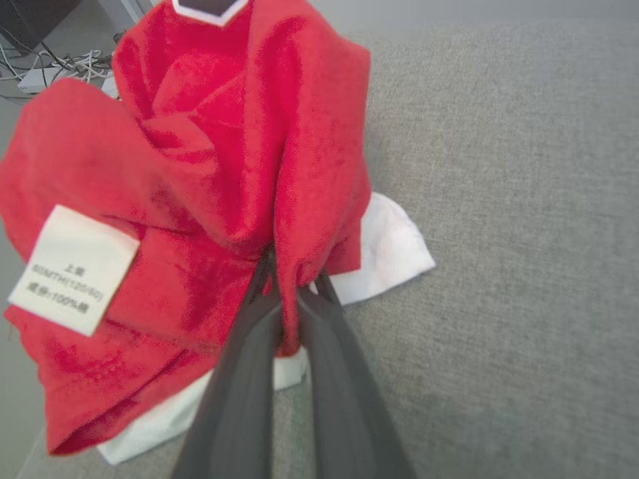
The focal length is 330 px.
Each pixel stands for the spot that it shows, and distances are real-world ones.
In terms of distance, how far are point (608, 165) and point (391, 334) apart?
0.348 feet

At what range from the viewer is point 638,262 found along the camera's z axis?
0.106 metres

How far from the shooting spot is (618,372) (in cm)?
9.4

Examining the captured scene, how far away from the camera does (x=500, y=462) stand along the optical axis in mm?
91

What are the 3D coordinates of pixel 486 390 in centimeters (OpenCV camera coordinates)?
(5.0, 4.5, 10.0)

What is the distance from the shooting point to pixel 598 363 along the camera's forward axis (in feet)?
0.315

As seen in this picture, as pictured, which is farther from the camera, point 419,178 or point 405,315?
point 419,178

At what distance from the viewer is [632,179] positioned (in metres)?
0.121

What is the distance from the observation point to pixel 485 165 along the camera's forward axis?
138 mm

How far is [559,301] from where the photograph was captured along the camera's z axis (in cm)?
10.6

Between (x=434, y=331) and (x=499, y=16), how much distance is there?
21.0cm

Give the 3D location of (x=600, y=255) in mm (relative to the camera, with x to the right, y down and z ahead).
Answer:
(93, 5, 110)

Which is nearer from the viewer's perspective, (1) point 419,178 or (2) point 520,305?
(2) point 520,305

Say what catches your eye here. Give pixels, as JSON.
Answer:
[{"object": "red garment", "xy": [193, 167]}]

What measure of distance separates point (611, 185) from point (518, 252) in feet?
0.150

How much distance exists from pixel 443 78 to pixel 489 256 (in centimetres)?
10.8

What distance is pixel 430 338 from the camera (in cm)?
11.0

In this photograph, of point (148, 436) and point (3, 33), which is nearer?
point (148, 436)
